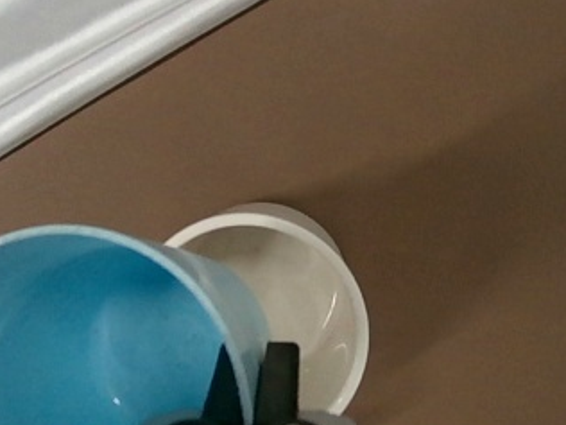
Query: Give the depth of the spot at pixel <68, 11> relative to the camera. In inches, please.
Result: 13.2in
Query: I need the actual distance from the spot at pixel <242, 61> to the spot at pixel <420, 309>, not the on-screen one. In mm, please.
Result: 152mm
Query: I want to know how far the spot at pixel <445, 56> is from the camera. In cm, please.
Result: 33.6cm
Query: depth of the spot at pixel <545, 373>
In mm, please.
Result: 352mm
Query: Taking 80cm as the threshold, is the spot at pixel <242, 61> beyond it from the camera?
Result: nope
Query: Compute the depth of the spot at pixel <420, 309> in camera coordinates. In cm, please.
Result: 35.1cm
